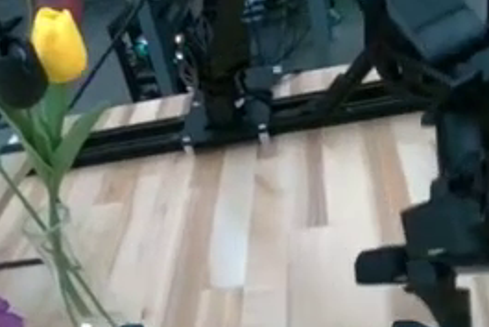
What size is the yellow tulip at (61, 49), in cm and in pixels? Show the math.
True span ≈ 4.7 cm
Opposite edges: (42, 7), (74, 78)
Span in the image = √((74 − 42)² + (78 − 7)²) = 78 px
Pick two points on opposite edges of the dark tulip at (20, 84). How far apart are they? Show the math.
True span ≈ 3.4 cm
Opposite edges: (5, 55), (32, 106)
Span in the image = √((32 − 5)² + (106 − 55)²) = 58 px
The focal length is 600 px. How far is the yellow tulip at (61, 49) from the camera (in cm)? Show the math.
Distance from the camera = focal length × true span / span in the image = 600 × 4.7 / 78 = 36.2 cm
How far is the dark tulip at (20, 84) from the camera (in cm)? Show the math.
Distance from the camera = focal length × true span / span in the image = 600 × 3.4 / 58 = 35.2 cm
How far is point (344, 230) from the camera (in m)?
0.633
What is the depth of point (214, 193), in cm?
74.7
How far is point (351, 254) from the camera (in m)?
0.601
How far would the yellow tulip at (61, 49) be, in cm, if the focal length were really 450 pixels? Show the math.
Distance from the camera = focal length × true span / span in the image = 450 × 4.7 / 78 = 27.1 cm
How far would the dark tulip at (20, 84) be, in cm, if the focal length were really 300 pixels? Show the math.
Distance from the camera = focal length × true span / span in the image = 300 × 3.4 / 58 = 17.6 cm
